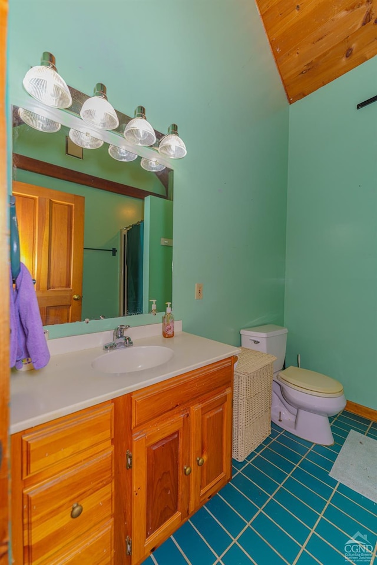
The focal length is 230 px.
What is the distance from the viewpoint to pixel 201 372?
1.11 m

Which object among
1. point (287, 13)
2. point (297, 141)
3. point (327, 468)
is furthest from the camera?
point (297, 141)

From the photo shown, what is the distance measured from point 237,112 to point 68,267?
188 centimetres

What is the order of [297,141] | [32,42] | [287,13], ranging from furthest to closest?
1. [297,141]
2. [287,13]
3. [32,42]

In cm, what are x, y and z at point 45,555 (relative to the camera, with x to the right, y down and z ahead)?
(-42, 81, 69)

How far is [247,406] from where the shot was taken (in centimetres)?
156

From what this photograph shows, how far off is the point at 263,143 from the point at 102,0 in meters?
1.59

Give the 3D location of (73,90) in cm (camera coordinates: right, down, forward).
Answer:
(-56, -94, 113)

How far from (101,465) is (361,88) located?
10.6 ft

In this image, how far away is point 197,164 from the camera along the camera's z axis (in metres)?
1.69

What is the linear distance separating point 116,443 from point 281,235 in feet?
7.82

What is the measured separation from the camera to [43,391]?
0.77m

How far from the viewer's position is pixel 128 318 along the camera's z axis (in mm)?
1378

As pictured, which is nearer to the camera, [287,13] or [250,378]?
[250,378]

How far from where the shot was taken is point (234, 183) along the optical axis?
1.97m

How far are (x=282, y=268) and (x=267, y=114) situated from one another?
1.53 m

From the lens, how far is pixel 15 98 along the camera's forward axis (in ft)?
3.19

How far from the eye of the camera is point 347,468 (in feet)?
4.86

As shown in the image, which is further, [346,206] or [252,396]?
[346,206]

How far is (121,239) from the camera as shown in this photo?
1343mm

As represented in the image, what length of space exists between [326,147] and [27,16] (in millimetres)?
2410

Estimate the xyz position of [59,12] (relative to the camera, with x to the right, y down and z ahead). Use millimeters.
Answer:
(-595, -1248, 1066)

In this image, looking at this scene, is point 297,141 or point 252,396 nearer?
point 252,396
